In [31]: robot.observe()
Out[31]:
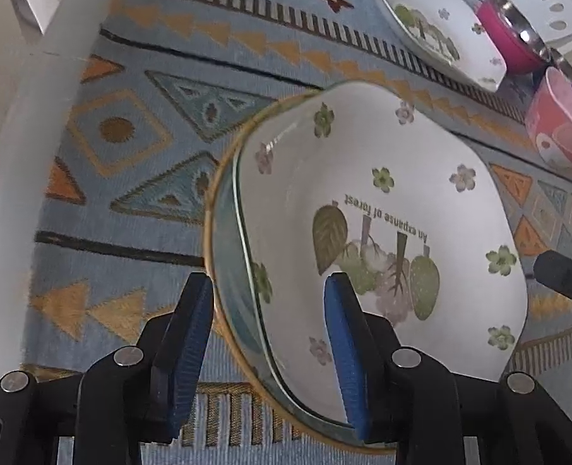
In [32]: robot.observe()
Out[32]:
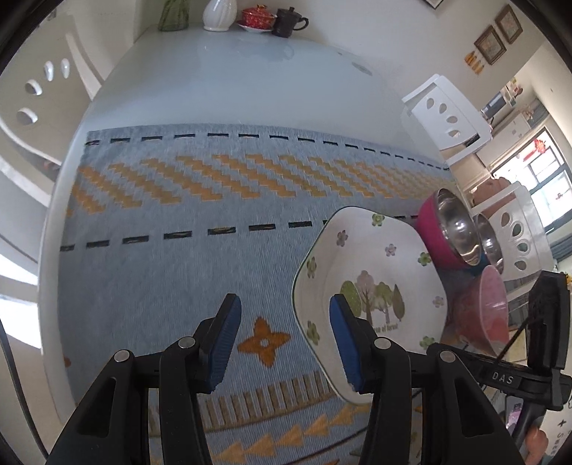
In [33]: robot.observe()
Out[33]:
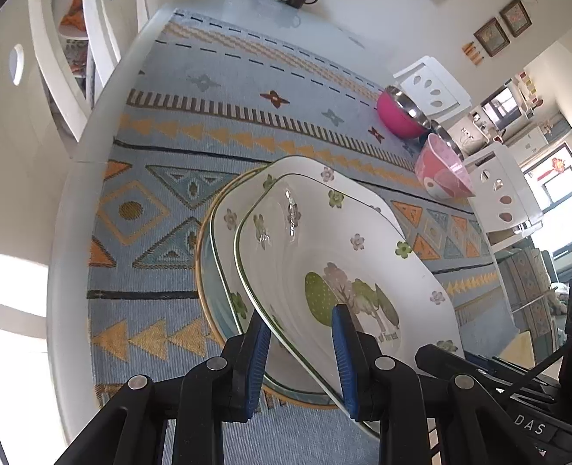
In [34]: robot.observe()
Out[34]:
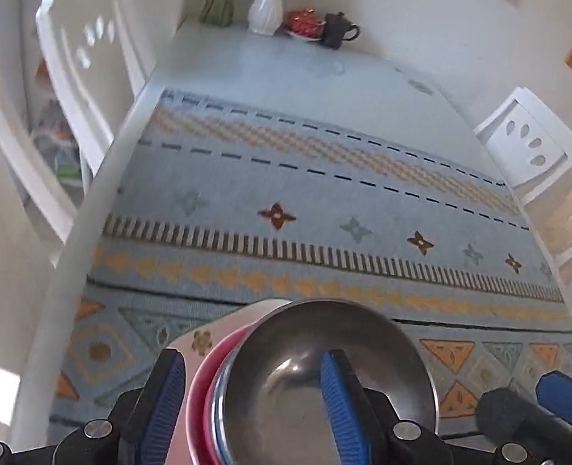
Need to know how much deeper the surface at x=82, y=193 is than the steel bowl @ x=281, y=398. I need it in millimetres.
The surface at x=82, y=193 sits 1007 millimeters further back.
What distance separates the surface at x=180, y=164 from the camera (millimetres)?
About 445 millimeters.
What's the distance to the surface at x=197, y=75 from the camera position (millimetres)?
Roughly 639 millimeters.
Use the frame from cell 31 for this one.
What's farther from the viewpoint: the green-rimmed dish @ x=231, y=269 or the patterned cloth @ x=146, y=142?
the patterned cloth
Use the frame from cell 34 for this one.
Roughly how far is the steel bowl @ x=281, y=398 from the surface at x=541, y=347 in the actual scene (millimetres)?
Around 436 millimeters, point to point.
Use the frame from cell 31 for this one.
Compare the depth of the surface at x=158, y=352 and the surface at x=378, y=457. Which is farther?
I think the surface at x=378, y=457.
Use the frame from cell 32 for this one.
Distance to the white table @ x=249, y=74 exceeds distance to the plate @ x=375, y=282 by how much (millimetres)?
About 114 millimeters.
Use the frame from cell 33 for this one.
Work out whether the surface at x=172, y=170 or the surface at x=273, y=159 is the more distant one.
The surface at x=273, y=159 is farther.
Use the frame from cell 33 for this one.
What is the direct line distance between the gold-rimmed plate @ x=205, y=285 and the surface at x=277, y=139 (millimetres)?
~200 millimeters
